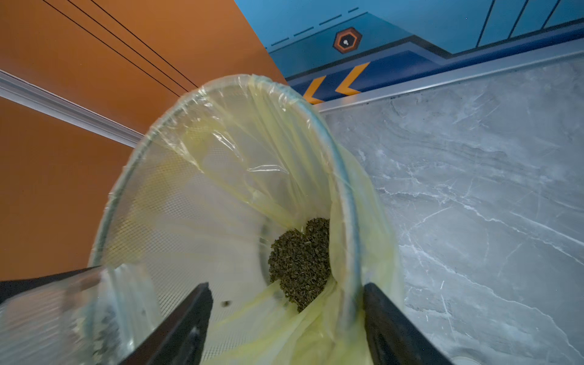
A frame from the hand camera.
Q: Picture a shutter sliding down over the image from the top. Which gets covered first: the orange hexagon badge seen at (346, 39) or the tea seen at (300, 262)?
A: the orange hexagon badge
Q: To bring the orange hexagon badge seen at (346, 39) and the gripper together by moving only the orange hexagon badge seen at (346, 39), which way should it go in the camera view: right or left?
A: left
